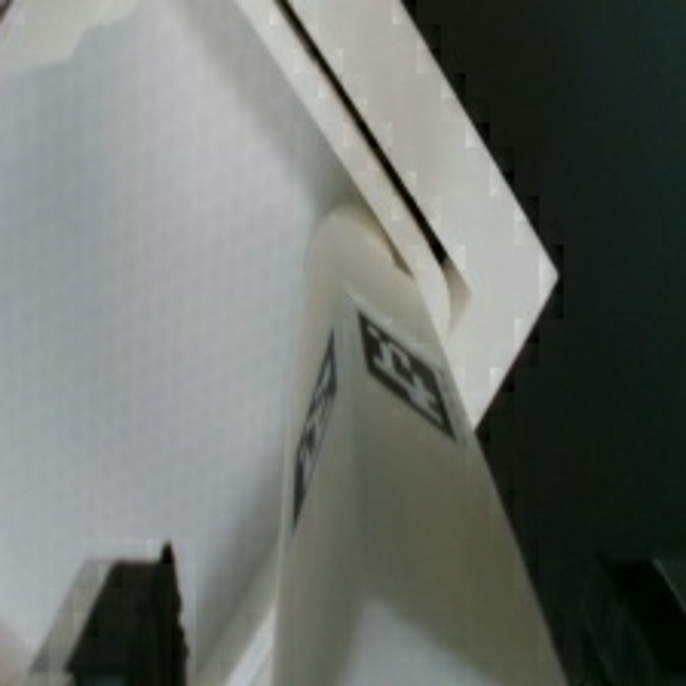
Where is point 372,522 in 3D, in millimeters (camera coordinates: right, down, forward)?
(3, 13, 60)

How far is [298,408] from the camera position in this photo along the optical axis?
0.401 ft

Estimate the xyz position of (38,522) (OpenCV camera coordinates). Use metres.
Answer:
(-0.122, 0.041, 0.191)

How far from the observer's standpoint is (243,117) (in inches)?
6.57

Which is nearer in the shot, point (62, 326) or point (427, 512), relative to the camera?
point (427, 512)

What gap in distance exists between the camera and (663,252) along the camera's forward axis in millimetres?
187

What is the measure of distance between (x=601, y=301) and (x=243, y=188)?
13.9cm

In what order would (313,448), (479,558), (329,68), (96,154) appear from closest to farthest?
(479,558) → (313,448) → (329,68) → (96,154)

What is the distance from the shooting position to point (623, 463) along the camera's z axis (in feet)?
0.673

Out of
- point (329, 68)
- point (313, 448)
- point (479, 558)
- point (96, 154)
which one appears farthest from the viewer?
point (96, 154)

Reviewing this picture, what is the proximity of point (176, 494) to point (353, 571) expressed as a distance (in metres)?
0.154

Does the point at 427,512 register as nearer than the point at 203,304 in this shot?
Yes

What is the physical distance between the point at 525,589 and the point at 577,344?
141mm

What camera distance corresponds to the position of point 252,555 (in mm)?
200

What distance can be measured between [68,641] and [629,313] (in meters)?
0.197

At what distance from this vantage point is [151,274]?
0.575 feet

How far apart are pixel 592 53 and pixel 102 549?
0.213 m

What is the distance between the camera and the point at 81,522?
19.2cm

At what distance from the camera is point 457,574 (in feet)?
0.206

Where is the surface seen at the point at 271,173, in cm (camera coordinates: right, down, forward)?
(-2.7, -3.3, 17.1)

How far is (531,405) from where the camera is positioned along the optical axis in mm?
196

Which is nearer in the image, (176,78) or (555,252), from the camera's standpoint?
(176,78)

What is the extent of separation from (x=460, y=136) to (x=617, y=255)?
8.2 centimetres
